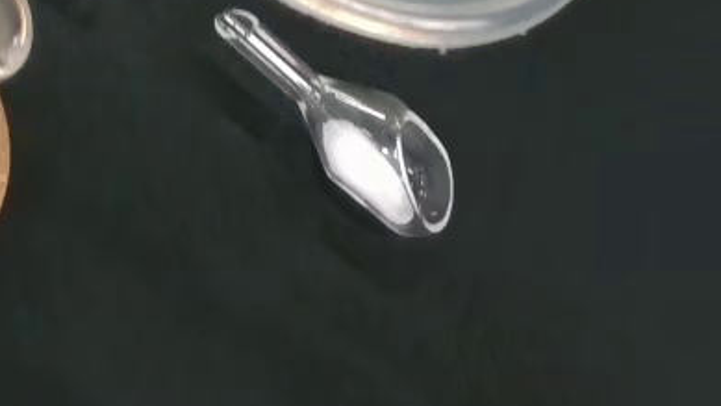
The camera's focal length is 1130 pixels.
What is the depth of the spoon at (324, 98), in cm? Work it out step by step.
True span ≈ 10.3 cm
Edge pixels: (235, 9), (448, 222)
Span in the image = √((448 - 235)² + (222 - 9)²) = 301 px
Distance = focal length · true span / span in the image = 1130 · 10.3 / 301 = 38.7 cm
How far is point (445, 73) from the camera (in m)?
0.439
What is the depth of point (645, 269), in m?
0.524
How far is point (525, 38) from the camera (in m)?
0.480
